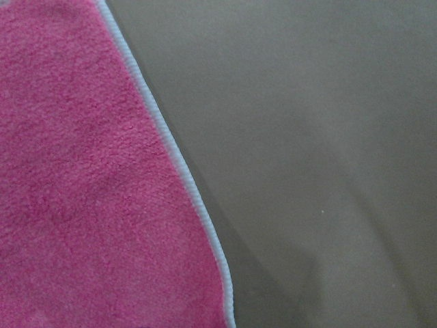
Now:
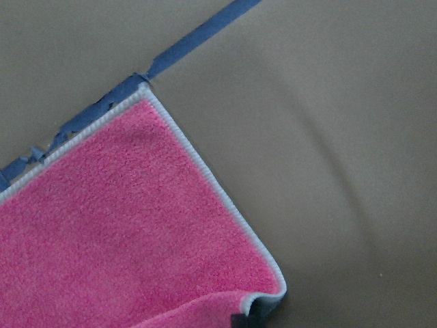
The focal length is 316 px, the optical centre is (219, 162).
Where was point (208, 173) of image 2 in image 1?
[133, 65]
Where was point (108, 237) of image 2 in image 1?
[1, 126]
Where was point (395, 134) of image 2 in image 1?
[353, 50]
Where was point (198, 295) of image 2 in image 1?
[96, 213]
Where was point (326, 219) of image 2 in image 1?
[263, 138]
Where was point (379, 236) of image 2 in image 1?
[323, 167]
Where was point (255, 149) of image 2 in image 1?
[192, 46]
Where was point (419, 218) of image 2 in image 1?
[371, 152]
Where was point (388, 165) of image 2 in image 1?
[341, 84]
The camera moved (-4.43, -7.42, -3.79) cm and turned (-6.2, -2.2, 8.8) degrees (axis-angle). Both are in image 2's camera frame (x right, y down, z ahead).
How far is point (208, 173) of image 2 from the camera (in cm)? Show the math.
Same point in image 1: (133, 65)
Lens distortion: small
Corrected for the turn = (133, 65) rotated by (6.2, 2.2, -8.8) degrees = (126, 42)
Parallax in y = 42 - 173 = -131 px
Pixels from centre = 42 - 162 = -120 px
Depth = (focal length × move down - pixels from centre × move ahead) / parallax = (316 × (-7.42) - (-120) × (-3.79)) / (-131) = (-2344.72 - 454.8) / (-131) = -2799.52 / (-131) = 21.4 cm
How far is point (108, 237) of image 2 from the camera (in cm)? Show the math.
Same point in image 1: (1, 126)
Lens distortion: small
Corrected for the turn = (1, 126) rotated by (6.2, 2.2, -8.8) degrees = (10, 125)
Parallax in y = 125 - 237 = -112 px
Pixels from centre = 125 - 162 = -37 px
Depth = (focal length × move down - pixels from centre × move ahead) / parallax = (316 × (-7.42) - (-37) × (-3.79)) / (-112) = (-2344.72 - 140.23) / (-112) = -2484.95 / (-112) = 22.2 cm
